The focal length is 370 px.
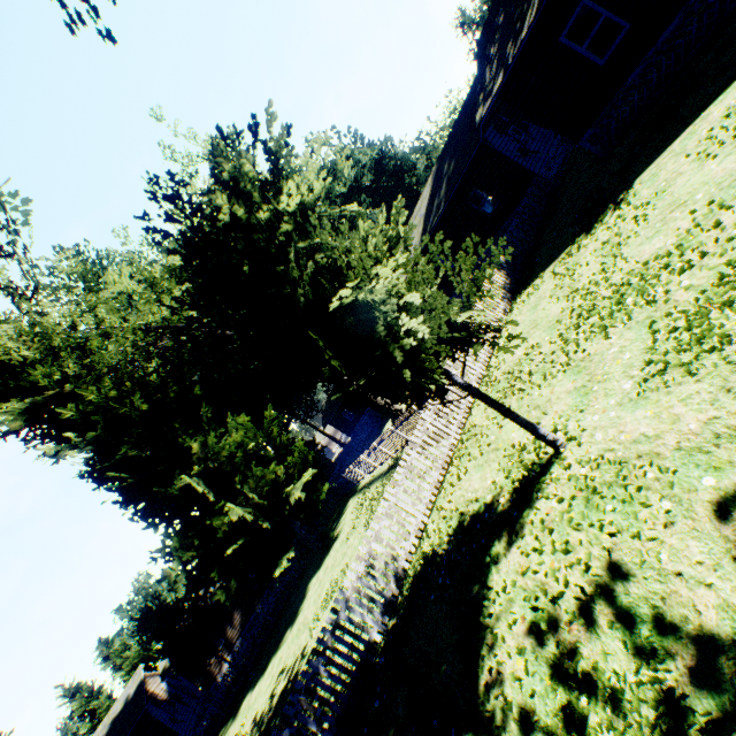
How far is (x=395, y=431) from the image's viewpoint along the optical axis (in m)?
15.6

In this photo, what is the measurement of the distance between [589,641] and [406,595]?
4.83m

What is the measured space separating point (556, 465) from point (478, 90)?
14.8 metres

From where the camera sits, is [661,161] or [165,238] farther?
[661,161]

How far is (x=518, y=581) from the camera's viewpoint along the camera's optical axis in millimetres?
5102

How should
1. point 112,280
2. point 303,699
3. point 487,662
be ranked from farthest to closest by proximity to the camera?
point 112,280
point 303,699
point 487,662

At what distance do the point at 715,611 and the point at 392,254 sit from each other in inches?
190

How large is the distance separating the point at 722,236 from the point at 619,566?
4.70m

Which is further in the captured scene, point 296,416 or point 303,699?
point 296,416

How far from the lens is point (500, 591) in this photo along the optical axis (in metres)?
5.25

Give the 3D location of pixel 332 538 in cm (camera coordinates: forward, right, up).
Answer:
(2138, -204, -992)

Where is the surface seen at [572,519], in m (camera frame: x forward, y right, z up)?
(4.74, 2.63, -1.95)

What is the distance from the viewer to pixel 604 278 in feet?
25.3

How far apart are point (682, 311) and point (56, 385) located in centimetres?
2619

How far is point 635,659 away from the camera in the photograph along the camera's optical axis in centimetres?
338

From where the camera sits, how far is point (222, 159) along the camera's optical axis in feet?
15.3

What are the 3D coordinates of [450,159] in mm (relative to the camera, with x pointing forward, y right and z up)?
(21438, 4790, 12159)

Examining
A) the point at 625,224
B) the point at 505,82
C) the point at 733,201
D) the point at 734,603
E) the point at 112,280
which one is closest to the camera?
the point at 734,603

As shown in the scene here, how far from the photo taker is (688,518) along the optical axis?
11.7ft

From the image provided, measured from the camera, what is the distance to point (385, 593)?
8250mm

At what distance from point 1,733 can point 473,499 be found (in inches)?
753

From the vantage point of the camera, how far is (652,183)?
8.24 m
